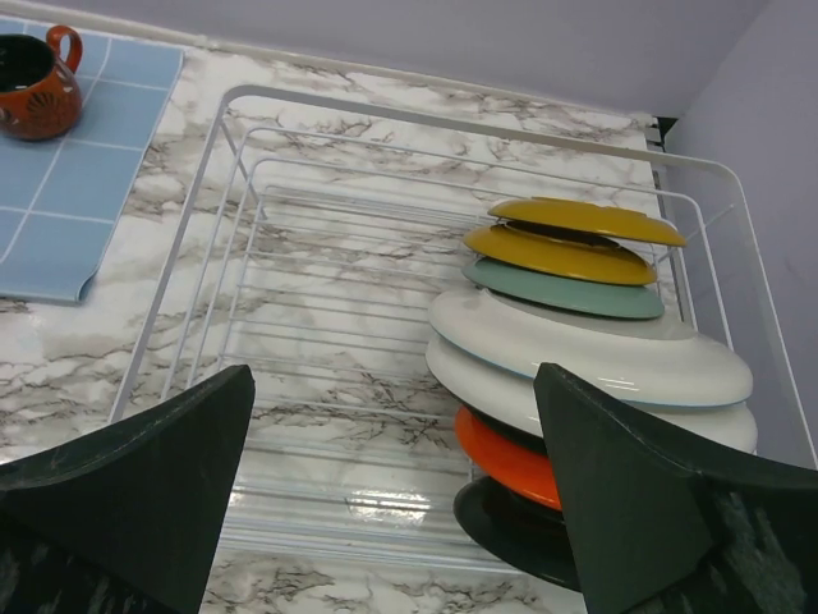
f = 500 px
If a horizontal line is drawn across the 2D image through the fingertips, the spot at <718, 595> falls below it.
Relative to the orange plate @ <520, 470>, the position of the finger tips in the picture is higher.
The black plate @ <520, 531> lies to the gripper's right.
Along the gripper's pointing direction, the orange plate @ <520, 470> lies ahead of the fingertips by 0.028 m.
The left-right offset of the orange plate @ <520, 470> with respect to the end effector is 0.066 m to the right.
